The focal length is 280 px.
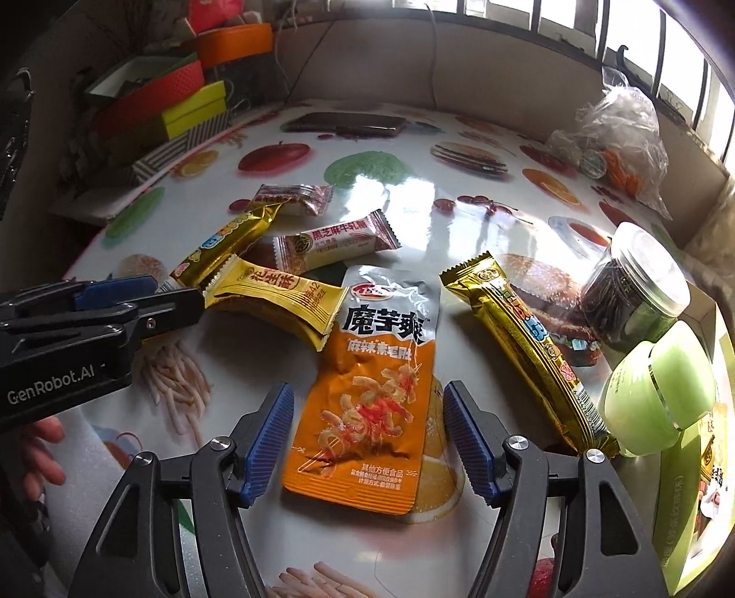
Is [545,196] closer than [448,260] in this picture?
No

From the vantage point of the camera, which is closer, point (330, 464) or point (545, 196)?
point (330, 464)

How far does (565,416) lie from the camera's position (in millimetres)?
94

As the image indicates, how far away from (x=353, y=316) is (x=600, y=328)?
0.158m

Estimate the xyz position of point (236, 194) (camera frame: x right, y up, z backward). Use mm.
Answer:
(-120, 110, -227)

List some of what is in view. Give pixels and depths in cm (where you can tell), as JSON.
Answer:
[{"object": "orange pouch", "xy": [377, 391], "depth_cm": 11.7}, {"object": "green jar", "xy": [657, 396]}, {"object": "dark-filled jar", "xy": [634, 285]}, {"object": "yellow packet", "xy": [276, 299], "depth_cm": 12.7}, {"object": "red-and-white candy", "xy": [336, 244], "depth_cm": 15.8}, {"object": "brown wrapper", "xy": [294, 198], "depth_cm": 18.9}]

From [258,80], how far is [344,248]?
1.977 feet

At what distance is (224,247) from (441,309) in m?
0.130

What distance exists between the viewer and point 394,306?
0.470 ft

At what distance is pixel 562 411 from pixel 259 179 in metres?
0.296

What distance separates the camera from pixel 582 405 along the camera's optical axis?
9.2 centimetres

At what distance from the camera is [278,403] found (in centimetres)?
9.9

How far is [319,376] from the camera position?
0.126 m

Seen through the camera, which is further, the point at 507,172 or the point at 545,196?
the point at 507,172

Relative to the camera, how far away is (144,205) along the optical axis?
9.24 inches

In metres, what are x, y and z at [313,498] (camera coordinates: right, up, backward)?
(-0.022, -0.076, -0.097)

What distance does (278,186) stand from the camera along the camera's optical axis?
0.194 m

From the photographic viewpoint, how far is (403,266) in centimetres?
16.9
